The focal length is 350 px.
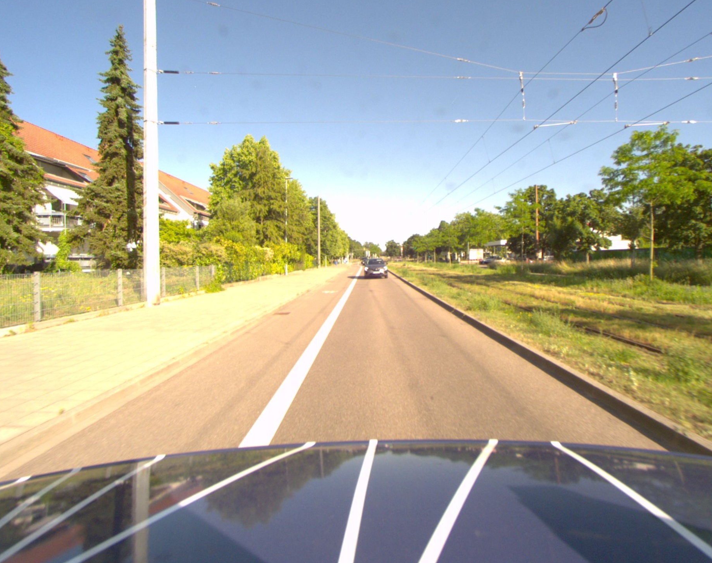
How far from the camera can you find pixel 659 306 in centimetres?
1037

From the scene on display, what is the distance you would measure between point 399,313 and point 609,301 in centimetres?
705

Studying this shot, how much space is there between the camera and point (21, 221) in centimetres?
1648

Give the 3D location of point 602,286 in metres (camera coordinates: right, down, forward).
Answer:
(10.40, 0.21, 14.42)

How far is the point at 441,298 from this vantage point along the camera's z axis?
12.7 meters

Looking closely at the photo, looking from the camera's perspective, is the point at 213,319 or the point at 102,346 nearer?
the point at 102,346

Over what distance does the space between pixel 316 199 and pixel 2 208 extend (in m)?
40.9

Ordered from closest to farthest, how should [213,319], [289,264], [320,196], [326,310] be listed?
[213,319] → [326,310] → [289,264] → [320,196]

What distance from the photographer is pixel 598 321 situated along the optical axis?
809cm

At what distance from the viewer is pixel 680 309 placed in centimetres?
997

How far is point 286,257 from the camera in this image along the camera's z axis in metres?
30.5

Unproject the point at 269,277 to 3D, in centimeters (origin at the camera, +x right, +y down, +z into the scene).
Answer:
(-631, -32, 2662)

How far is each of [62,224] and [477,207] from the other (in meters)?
33.9

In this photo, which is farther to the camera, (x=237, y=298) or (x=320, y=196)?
(x=320, y=196)

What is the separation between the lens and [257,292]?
17.5 m

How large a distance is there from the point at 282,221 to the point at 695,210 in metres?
31.6

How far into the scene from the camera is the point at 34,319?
8.03m

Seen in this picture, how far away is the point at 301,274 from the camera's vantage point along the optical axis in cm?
3269

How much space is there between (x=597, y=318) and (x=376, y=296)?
8.88 m

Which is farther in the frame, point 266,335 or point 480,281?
point 480,281

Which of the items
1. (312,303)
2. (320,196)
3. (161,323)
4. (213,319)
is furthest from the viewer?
(320,196)

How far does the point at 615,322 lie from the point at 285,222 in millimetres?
26746

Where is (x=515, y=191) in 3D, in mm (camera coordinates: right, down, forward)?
(11315, -6355, 24182)
